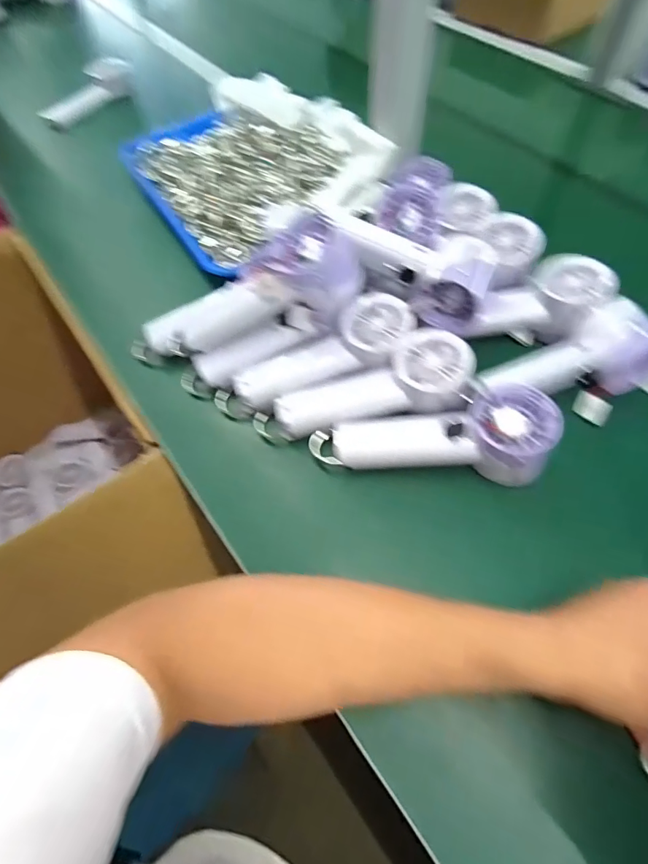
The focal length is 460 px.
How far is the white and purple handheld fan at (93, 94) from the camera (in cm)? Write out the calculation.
Endpoints: (39, 117), (131, 67)
Physical size ~ 17.4 cm
Size in pixels = sqrt((131 - 39)**2 + (117 - 67)**2) = 105 px
Depth = focal length * physical size / size in pixels = 460 * 17.4 / 105 = 76.2 cm
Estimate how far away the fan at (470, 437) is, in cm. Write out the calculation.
Endpoints: (312, 434), (548, 458)
Physical size ~ 19.6 cm
Size in pixels = sqrt((548 - 312)**2 + (458 - 434)**2) = 237 px
Depth = focal length * physical size / size in pixels = 460 * 19.6 / 237 = 38.0 cm
